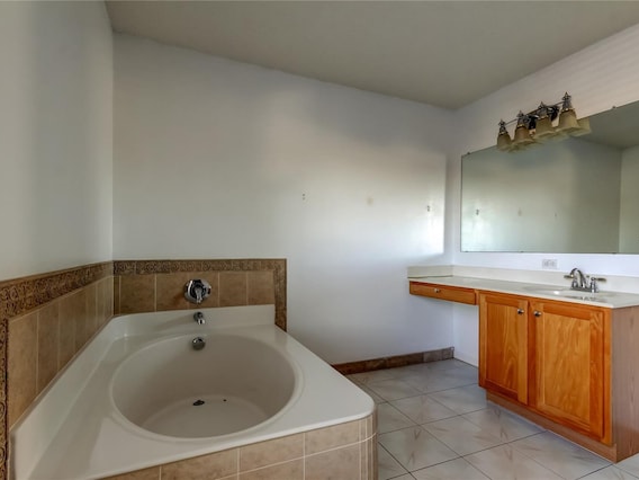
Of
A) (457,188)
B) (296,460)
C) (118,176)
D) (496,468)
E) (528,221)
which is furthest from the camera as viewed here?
(457,188)

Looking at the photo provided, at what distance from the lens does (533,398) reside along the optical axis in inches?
80.1

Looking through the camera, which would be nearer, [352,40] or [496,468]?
[496,468]

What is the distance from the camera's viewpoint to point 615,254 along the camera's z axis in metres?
2.13

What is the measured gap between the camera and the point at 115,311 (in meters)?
2.18

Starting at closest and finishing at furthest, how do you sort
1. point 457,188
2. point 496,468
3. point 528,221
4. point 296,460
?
1. point 296,460
2. point 496,468
3. point 528,221
4. point 457,188

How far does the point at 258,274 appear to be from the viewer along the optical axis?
252 centimetres

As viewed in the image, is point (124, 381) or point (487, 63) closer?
point (124, 381)

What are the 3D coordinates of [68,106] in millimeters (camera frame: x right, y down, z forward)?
(-947, -502, 1264)

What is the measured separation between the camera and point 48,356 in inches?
41.8

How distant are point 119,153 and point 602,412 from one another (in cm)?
312

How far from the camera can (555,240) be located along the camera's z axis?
2.51 metres

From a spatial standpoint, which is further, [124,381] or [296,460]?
[124,381]

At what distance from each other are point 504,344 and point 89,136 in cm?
267

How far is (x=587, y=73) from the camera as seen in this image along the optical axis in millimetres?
2285

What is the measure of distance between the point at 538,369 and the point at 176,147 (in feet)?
8.93

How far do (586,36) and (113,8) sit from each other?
9.64ft

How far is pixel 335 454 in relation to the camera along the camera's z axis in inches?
44.3

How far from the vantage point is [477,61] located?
8.13 feet

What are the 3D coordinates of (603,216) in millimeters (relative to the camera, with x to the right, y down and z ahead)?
(1905, -154, 2250)

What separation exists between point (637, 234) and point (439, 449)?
1736mm

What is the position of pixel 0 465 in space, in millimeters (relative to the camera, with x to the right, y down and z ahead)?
(-722, 511, 760)

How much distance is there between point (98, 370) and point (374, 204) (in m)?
2.25
